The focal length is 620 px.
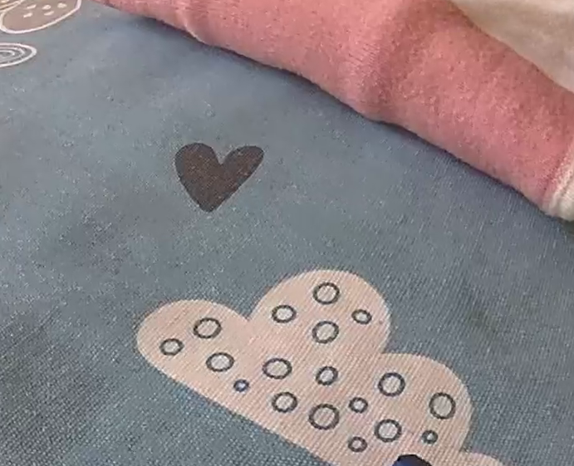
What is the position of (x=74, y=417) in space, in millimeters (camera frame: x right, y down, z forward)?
(-64, 56, 175)

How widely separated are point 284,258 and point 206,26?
0.140 metres

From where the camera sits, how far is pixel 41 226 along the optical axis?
22.8cm

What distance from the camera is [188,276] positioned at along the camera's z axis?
21.8 centimetres

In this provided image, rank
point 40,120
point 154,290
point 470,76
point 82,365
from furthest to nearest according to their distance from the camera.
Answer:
point 40,120, point 470,76, point 154,290, point 82,365

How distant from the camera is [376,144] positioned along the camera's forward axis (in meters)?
0.278

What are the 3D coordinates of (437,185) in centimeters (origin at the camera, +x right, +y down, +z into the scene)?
(6.5, -2.1, 26.2)

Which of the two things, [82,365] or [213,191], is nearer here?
[82,365]

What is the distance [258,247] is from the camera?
0.754ft

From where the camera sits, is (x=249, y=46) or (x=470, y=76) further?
(x=249, y=46)

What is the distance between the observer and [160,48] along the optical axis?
0.329 metres

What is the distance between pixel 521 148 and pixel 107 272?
167mm

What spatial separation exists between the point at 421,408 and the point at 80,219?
144mm

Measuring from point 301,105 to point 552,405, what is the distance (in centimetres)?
17.6

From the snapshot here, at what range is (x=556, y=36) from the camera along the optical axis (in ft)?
0.985

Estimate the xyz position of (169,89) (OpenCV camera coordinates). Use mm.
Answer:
(-57, -72, 299)

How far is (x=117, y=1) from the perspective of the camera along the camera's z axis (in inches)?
12.80

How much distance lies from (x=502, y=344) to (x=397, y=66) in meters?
0.122

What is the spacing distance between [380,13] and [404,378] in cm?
15.8

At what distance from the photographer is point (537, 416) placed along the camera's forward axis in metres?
0.190

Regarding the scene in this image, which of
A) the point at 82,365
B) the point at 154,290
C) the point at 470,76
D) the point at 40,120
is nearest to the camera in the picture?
the point at 82,365

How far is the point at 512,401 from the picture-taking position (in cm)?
19.4

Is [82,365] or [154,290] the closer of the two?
[82,365]
